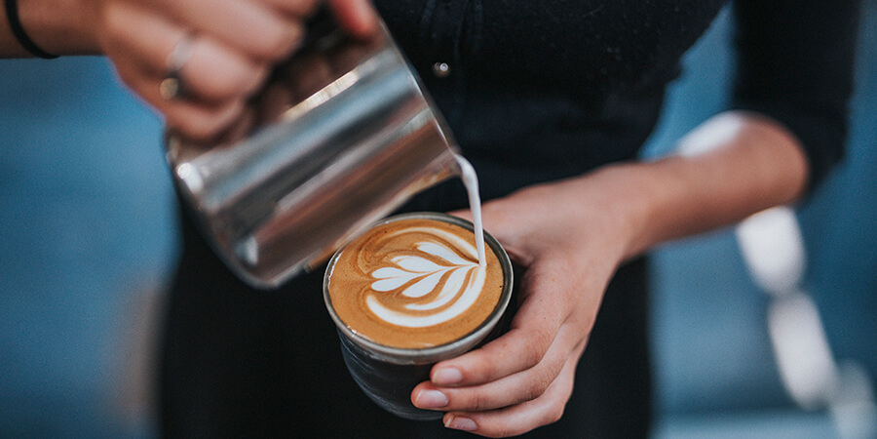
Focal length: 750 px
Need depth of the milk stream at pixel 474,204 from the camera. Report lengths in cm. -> 35.6 cm
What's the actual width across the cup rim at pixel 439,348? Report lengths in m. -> 0.078 m
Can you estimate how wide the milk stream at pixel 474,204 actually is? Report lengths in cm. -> 0.5 cm
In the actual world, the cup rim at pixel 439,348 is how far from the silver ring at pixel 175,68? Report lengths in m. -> 0.158 m
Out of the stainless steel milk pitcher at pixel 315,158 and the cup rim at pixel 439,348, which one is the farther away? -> the cup rim
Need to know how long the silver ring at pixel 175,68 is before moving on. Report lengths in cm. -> 2.3 cm
